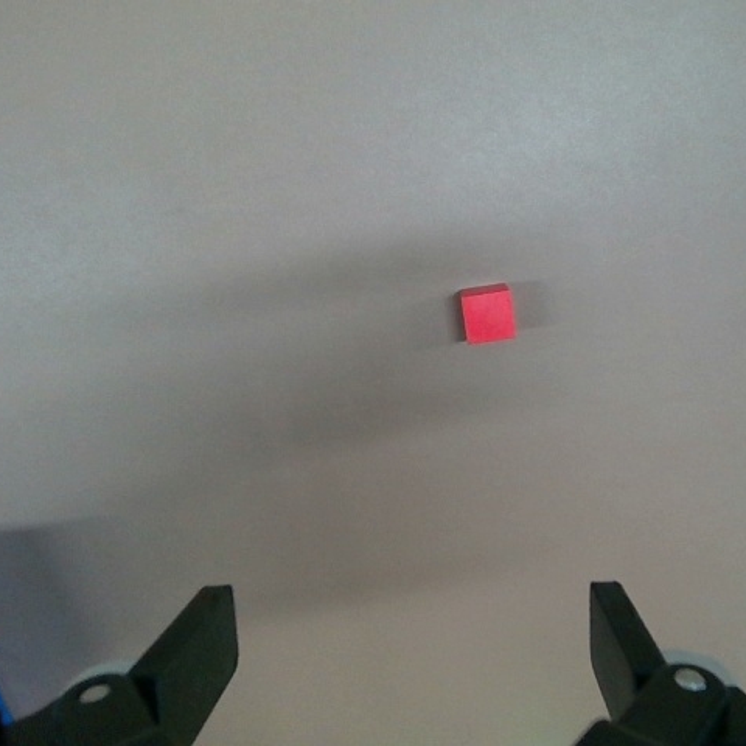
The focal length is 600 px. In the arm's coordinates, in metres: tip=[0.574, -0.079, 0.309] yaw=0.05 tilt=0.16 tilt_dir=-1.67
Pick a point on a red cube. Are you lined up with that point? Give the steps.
Red cube: at (487, 314)
Where the gripper would land: (446, 340)
Error right in the picture ≈ 0.031 m
Error up in the picture ≈ 0.025 m
Picture right, in the arm's axes = (cos(yaw), sin(yaw)) = (cos(0.05), sin(0.05)) = (0.999, 0.050)
Picture up, in the arm's axes = (-sin(yaw), cos(yaw)) = (-0.050, 0.999)
Move = error right × picture right + error up × picture up = 0.031 × (0.999, 0.050) + 0.025 × (-0.050, 0.999) = (0.030, 0.027) m
Target = tip + move = (0.574, -0.079) + (0.030, 0.027) = (0.604, -0.052) m
Length of the move = √(0.030² + 0.027²) = 0.040 m
Lined up (within 0.02 m)? 0.040 ≥ 0.02, so no
